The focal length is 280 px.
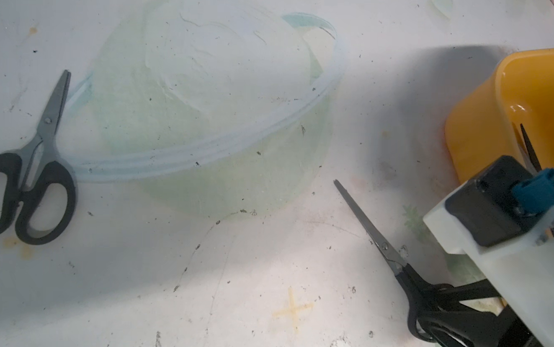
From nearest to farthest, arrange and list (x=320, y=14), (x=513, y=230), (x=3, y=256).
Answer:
1. (x=513, y=230)
2. (x=3, y=256)
3. (x=320, y=14)

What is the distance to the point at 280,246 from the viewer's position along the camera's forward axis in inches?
8.50

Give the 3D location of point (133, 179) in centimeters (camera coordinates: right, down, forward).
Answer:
(-10.3, 0.5, 20.1)

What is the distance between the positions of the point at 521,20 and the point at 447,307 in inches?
15.19

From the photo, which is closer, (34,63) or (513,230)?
(513,230)

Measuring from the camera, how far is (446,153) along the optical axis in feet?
0.955

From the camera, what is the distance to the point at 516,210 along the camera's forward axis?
133mm

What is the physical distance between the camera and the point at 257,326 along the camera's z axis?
19.4 centimetres

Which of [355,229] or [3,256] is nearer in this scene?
[3,256]

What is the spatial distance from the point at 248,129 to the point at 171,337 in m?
0.155

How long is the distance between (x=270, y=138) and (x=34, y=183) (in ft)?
0.544

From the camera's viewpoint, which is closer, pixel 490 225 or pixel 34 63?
pixel 490 225

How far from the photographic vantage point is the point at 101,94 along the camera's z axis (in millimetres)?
213

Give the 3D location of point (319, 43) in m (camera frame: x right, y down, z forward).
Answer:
(0.040, -0.115, 0.285)

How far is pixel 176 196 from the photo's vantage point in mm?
206

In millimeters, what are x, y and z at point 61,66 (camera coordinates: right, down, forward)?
(-155, -71, 211)

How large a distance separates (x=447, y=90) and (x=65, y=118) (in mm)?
357

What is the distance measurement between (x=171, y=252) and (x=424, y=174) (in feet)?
0.782

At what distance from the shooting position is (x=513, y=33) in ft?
1.247

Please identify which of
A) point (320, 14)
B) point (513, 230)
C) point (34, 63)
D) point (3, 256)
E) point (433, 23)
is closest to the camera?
point (513, 230)

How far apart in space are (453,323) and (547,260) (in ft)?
0.238

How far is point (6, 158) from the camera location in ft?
0.595

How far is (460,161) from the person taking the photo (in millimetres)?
272
